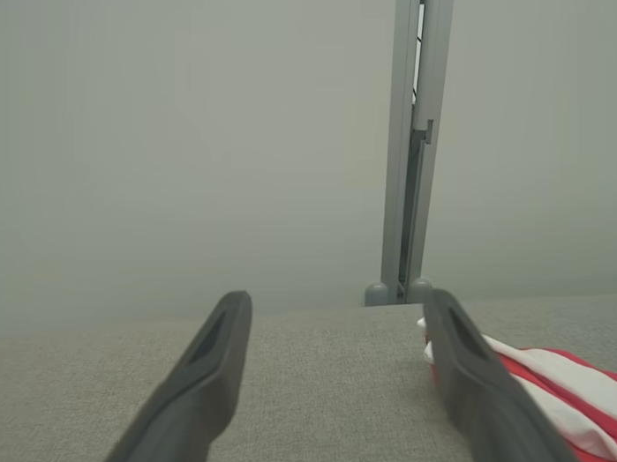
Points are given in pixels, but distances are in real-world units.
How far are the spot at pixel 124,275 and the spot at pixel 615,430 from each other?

about 0.669 metres

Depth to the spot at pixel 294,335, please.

about 0.384 metres

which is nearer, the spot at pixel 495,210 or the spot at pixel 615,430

the spot at pixel 615,430

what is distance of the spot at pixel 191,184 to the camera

about 0.644 metres

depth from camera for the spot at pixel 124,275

about 0.698 metres

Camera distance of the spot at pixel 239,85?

about 0.594 metres

